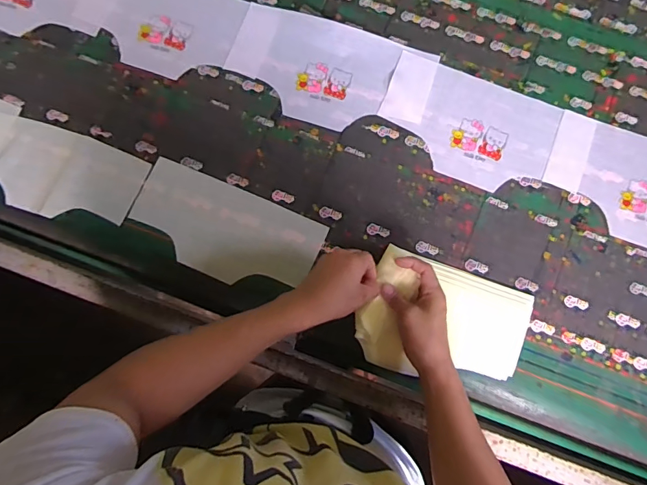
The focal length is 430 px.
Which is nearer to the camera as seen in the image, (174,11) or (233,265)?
(233,265)

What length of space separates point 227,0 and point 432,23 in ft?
1.117

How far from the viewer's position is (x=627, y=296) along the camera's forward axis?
1.937 feet

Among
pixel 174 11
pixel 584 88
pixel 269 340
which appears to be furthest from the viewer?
pixel 174 11

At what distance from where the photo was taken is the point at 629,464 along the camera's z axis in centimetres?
61.4

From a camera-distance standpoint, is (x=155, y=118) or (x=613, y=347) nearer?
(x=613, y=347)

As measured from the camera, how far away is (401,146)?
25.78 inches

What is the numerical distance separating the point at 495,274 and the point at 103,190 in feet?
1.973

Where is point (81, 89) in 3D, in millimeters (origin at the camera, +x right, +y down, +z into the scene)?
(-387, -248, 721)

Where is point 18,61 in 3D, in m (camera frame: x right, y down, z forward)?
(-0.498, -0.298, 0.741)

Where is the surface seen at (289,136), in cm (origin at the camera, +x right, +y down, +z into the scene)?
(-5.2, -16.5, 67.5)

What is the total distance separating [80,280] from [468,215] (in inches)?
23.06

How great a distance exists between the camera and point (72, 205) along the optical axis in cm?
67.7

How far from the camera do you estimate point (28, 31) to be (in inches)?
29.35

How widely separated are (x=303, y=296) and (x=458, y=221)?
10.62 inches

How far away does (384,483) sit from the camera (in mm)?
430

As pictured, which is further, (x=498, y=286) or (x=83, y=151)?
(x=83, y=151)

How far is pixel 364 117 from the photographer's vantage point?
667 millimetres

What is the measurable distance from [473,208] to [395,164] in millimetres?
135

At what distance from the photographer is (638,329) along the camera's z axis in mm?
579

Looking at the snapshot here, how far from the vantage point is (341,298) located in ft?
1.653

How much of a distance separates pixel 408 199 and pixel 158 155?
1.293 feet

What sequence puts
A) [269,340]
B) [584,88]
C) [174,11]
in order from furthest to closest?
[174,11]
[584,88]
[269,340]
